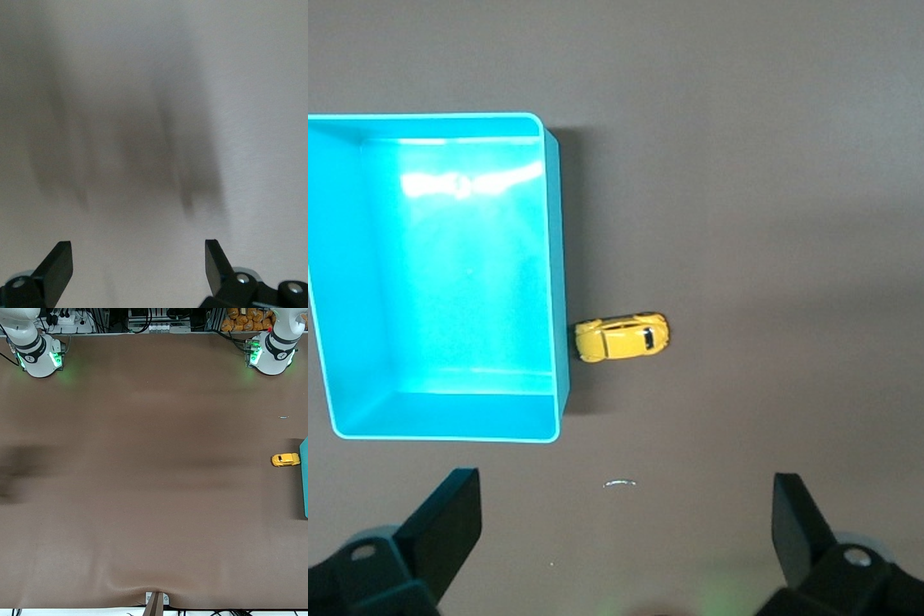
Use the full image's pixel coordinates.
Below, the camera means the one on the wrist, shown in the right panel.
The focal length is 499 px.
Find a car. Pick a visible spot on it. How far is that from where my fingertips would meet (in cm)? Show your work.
Where the fingertips would meet: pixel (627, 501), depth: about 16.4 cm
Car: pixel (619, 339), depth: about 55.6 cm
Ahead = object depth - fingertip depth = 55.6 - 16.4 = 39.2 cm
Right of the fingertips: about -3.4 cm
Down from the fingertips: about -3.3 cm
Distance = sqrt(ahead^2 + right^2 + down^2) = sqrt(39.2^2 + (-3.4)^2 + (-3.3)^2) = 39.5 cm
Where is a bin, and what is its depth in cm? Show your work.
Pixel: (319, 321)
Edges: (418, 114), (432, 438)
Apparent size = sqrt((432 - 418)^2 + (438 - 114)^2) = 324 px
Real size: about 32.5 cm
Depth = focal length * real size / apparent size = 499 * 32.5 / 324 = 50.1 cm
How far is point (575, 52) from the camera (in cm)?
51.5
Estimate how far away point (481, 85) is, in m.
0.525
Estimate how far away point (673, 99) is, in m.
0.524
